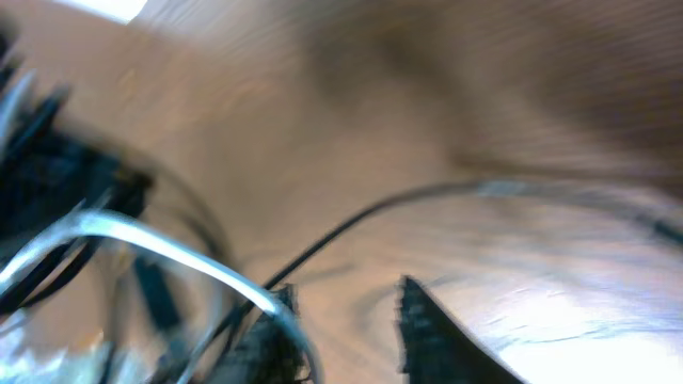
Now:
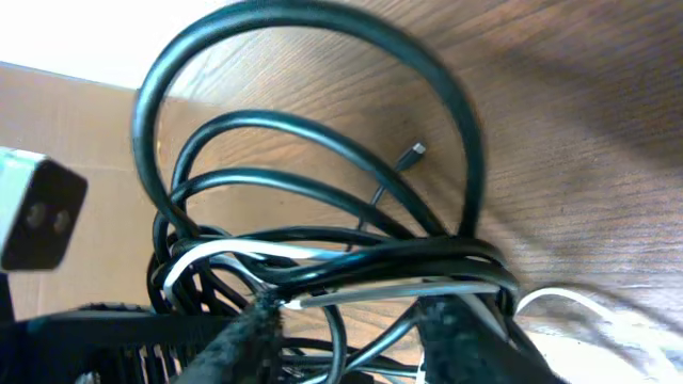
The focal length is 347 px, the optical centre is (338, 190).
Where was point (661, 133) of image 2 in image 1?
[569, 81]
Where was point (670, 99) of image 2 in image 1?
[581, 50]
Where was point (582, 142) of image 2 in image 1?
[508, 86]
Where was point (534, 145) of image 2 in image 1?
[469, 88]
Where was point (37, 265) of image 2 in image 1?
moved
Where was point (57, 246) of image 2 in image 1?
moved
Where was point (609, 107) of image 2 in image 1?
[535, 54]
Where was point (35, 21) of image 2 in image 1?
out of view
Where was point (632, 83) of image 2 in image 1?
[555, 33]
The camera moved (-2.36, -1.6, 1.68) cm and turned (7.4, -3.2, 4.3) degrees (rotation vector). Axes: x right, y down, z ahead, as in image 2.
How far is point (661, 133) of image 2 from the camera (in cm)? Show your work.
In image 1: (569, 81)
Lens distortion: small
Corrected for the turn = (569, 81) rotated by (-7.4, 3.2, -4.3) degrees = (582, 108)
Parallax in x = 582 − 661 = -79 px
Pixels from centre = 582 − 338 = 244 px
Depth = (focal length × move right − pixels from centre × move ahead) ÷ parallax = (347 × (-2.36) − 244 × 1.68) ÷ (-79) = (-818.92 − 409.92) ÷ (-79) = -1228.84 ÷ (-79) = 15.6 cm
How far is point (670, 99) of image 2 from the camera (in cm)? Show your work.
In image 1: (581, 50)
Lens distortion: small
Corrected for the turn = (581, 50) rotated by (-7.4, 3.2, -4.3) degrees = (589, 77)
Parallax in x = 589 − 670 = -81 px
Pixels from centre = 589 − 338 = 251 px
Depth = (focal length × move right − pixels from centre × move ahead) ÷ parallax = (347 × (-2.36) − 251 × 1.68) ÷ (-81) = (-818.92 − 421.68) ÷ (-81) = -1240.6 ÷ (-81) = 15.3 cm
